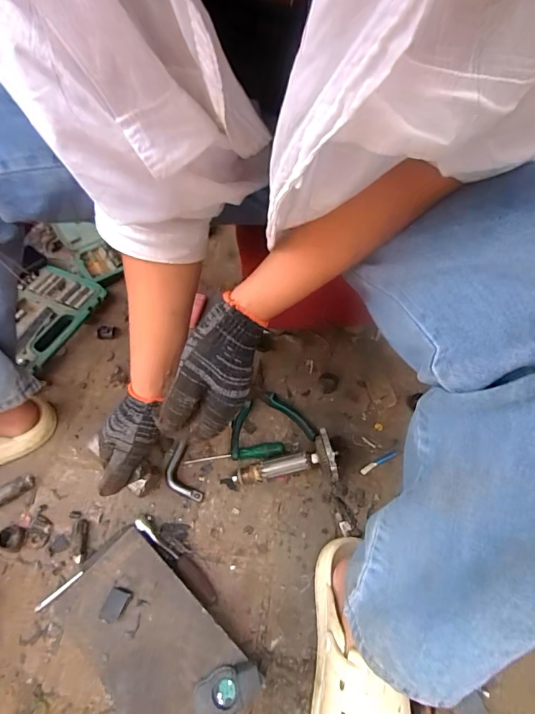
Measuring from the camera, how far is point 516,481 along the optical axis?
0.232 m

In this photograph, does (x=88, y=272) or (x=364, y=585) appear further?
(x=88, y=272)

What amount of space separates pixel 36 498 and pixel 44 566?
0.299 ft

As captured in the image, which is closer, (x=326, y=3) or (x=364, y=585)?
(x=326, y=3)

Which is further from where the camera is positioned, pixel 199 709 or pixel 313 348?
pixel 313 348

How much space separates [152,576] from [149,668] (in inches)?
3.33

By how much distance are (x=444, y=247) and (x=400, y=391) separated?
406 mm

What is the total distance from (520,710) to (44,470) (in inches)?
25.76

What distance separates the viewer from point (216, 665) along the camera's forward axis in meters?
0.420

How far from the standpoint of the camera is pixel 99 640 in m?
0.432

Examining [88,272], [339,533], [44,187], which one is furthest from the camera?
[88,272]

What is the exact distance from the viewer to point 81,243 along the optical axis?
2.692ft

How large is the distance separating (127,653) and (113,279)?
60.9 cm

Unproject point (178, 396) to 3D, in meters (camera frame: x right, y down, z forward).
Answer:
(-0.074, 0.033, 0.339)

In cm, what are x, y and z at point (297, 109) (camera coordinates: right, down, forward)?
(1.4, -11.7, 19.3)

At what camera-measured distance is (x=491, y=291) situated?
241 millimetres

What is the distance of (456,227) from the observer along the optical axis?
0.922 ft

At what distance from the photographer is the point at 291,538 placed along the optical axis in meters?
0.545

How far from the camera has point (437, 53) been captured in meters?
0.159

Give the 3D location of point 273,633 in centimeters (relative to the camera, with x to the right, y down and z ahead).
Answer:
(0.7, 32.9, 48.4)

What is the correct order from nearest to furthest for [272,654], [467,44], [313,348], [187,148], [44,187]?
[467,44], [187,148], [44,187], [272,654], [313,348]

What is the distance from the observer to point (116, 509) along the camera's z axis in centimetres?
56.4

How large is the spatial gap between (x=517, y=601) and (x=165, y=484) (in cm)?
45.2
